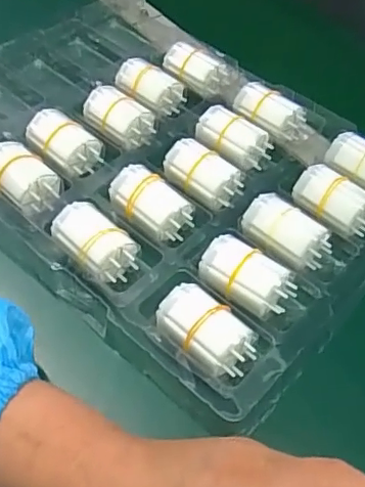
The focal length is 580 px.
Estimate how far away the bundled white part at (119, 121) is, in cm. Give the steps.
Edges: (87, 96), (151, 139)
Actual size ≈ 6.7 cm
Size in pixels = sqrt((151 - 87)^2 + (139 - 96)^2) = 77 px
Distance from the camera = focal length * actual size / size in pixels = 580 * 6.7 / 77 = 50.5 cm
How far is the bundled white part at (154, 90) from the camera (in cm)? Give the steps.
Edges: (120, 65), (181, 105)
Actual size ≈ 6.7 cm
Size in pixels = sqrt((181 - 120)^2 + (105 - 65)^2) = 73 px
Distance from the camera = focal length * actual size / size in pixels = 580 * 6.7 / 73 = 53.2 cm
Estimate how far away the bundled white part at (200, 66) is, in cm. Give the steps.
Edges: (169, 48), (225, 86)
Actual size ≈ 6.6 cm
Size in pixels = sqrt((225 - 169)^2 + (86 - 48)^2) = 68 px
Distance from the camera = focal length * actual size / size in pixels = 580 * 6.6 / 68 = 56.3 cm
